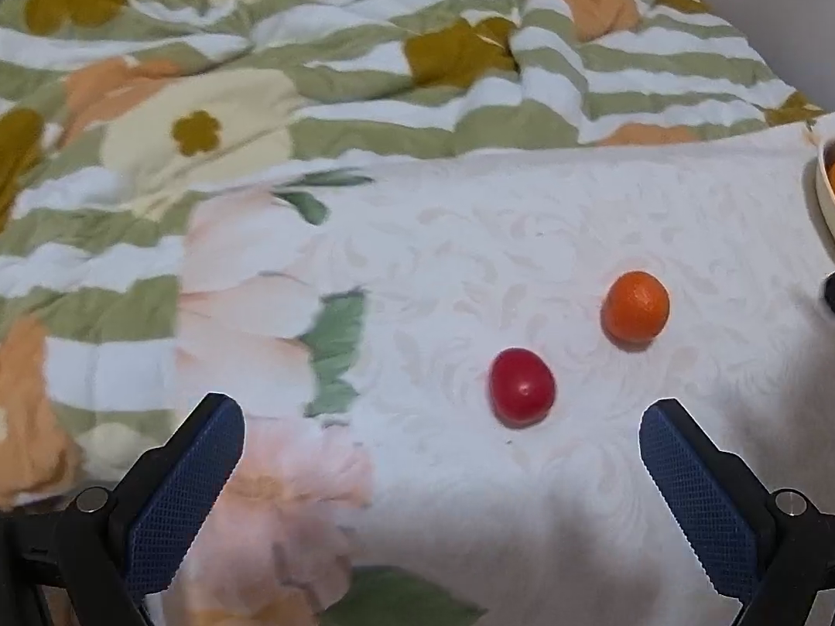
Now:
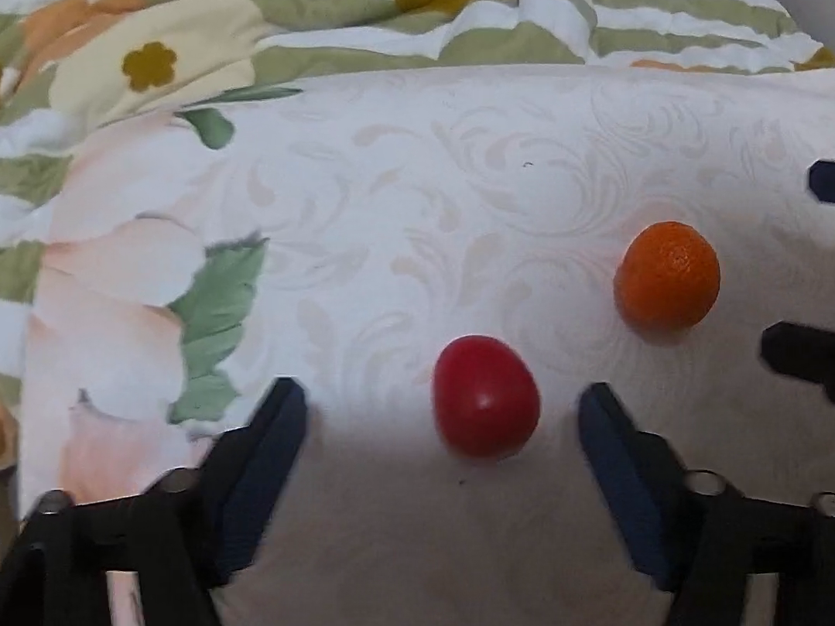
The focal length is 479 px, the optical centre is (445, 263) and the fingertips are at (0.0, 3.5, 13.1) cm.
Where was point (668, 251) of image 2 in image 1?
[634, 290]
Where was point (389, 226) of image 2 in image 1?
[450, 280]
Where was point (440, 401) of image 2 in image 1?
[493, 390]
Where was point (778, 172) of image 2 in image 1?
[727, 225]
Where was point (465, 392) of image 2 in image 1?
[510, 384]
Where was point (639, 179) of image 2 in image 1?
[617, 240]
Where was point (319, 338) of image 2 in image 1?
[410, 355]
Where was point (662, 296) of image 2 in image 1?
[631, 321]
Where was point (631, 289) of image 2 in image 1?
[611, 317]
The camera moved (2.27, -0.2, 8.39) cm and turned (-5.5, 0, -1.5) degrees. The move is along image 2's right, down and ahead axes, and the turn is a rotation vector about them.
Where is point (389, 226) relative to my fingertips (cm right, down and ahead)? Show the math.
In image 1: (450, 280)
Lens distortion: small
Corrected for the turn = (450, 280) rotated by (5.5, 0, 1.5) degrees = (450, 234)
Shift in x = 450 − 389 = 61 px
Pixels from centre = 450 − 445 = 5 px
Depth = (focal length × move right − pixels from centre × move ahead) ÷ shift = (479 × 2.27 − 5 × 8.39) ÷ 61 = (1087.33 − 41.95) ÷ 61 = 1045.38 ÷ 61 = 17.1 cm
Right of the camera = (x − centre x) × depth ÷ focal length = (389 − 445) × 17.1 ÷ 479 = -2.0 cm
Down from the camera = (y − centre y) × depth ÷ focal length = (226 − 263) × 17.1 ÷ 479 = -1.3 cm
Offset = (right, down, depth) − fingertips = (-2.0, -1.3, 17.1) − (0.0, 3.5, 13.1) = (-2.0, -4.8, 4.0) cm
Between the fingers? no
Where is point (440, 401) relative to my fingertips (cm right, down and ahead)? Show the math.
In image 1: (493, 390)
Lens distortion: small
Corrected for the turn = (493, 390) rotated by (5.5, 0, 1.5) degrees = (489, 343)
Shift in y = 343 − 401 = -58 px
Pixels from centre = 343 − 263 = 80 px
Depth = (focal length × move down − pixels from centre × move ahead) ÷ shift = (479 × (-0.2) − 80 × 8.39) ÷ (-58) = (-95.8 − 671.2) ÷ (-58) = -767 ÷ (-58) = 13.2 cm
Right of the camera = (x − centre x) × depth ÷ focal length = (440 − 445) × 13.2 ÷ 479 = -0.1 cm
Down from the camera = (y − centre y) × depth ÷ focal length = (401 − 263) × 13.2 ÷ 479 = 3.8 cm
Offset = (right, down, depth) − fingertips = (-0.1, 3.8, 13.2) − (0.0, 3.5, 13.1) = (-0.1, 0.3, 0.1) cm
Between the fingers? yes
